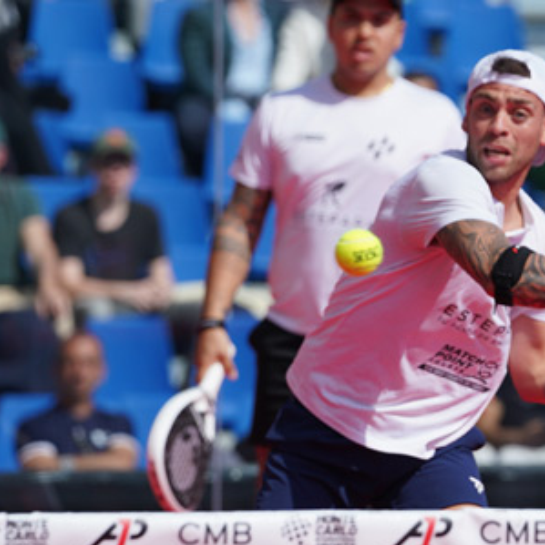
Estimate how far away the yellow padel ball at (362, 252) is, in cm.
776.6
